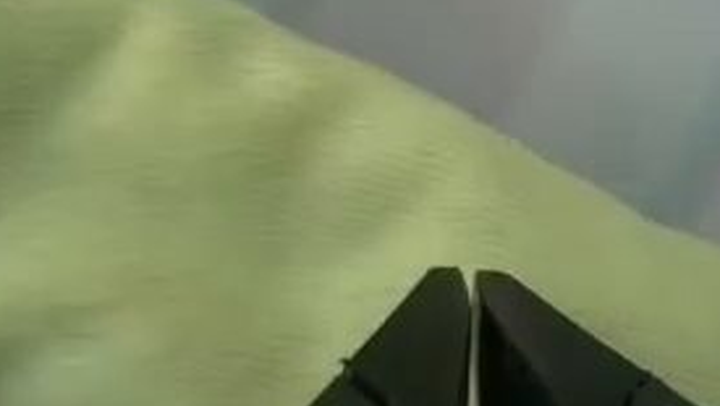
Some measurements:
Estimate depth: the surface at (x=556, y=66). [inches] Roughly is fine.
About 6 in from the camera.

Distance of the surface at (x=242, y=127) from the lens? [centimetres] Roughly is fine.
Its depth is about 12 cm.

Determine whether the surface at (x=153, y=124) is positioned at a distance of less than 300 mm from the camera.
yes

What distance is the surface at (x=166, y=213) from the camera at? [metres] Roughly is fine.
It's roughly 0.12 m from the lens.

